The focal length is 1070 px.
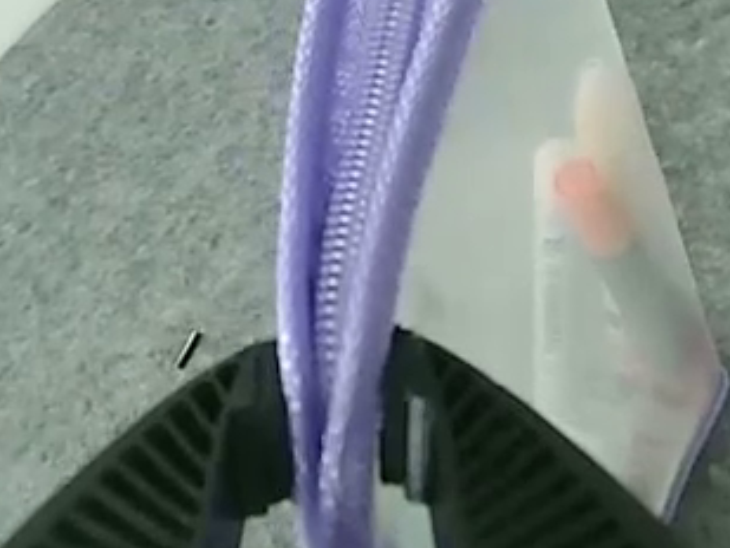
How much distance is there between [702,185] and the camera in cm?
31.1

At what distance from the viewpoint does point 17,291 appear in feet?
1.161

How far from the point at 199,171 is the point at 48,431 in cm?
9.4

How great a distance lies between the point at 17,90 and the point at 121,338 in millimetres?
107

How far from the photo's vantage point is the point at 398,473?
0.388ft

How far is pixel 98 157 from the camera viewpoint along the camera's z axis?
14.38 inches

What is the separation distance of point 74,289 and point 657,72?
0.648 feet

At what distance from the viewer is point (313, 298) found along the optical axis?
12.9cm

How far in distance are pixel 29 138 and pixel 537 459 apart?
0.306 meters

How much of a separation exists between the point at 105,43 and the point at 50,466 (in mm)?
149

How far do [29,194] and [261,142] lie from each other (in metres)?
0.083

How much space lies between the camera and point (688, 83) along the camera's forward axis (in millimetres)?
323

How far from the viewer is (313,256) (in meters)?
0.130

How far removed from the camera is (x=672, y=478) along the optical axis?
0.890 ft

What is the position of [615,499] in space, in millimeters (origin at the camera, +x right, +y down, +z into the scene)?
(23, 20, 100)

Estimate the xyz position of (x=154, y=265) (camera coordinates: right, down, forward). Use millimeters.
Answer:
(-68, -3, 346)

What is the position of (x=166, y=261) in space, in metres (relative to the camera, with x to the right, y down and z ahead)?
(-0.064, -0.004, 0.346)

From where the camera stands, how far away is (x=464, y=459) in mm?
108
